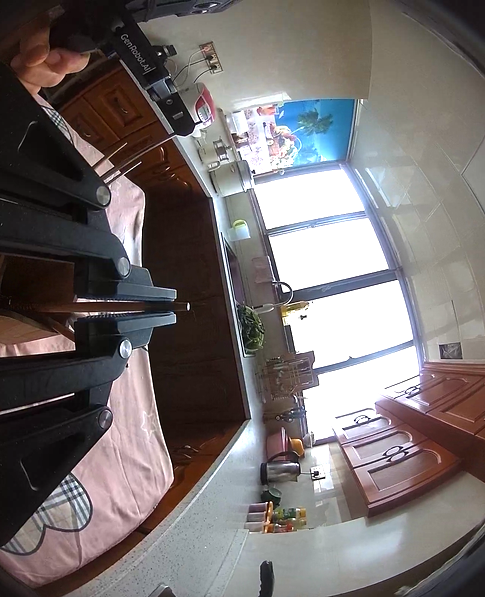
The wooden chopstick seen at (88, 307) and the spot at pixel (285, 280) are 6.6 feet apart.
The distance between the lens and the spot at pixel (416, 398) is 3.0 feet.
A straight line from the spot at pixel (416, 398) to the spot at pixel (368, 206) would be 6.1 feet long.
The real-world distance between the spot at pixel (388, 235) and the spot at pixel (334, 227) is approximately 1.9 feet.
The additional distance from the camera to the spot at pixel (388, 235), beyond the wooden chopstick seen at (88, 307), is 5.5 feet.
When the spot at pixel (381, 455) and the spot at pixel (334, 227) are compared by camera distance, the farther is the spot at pixel (334, 227).
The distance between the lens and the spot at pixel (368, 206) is 6.2 feet.
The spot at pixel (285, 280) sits 6.6 feet from the camera.
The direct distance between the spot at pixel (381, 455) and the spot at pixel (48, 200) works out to 4.0 feet.
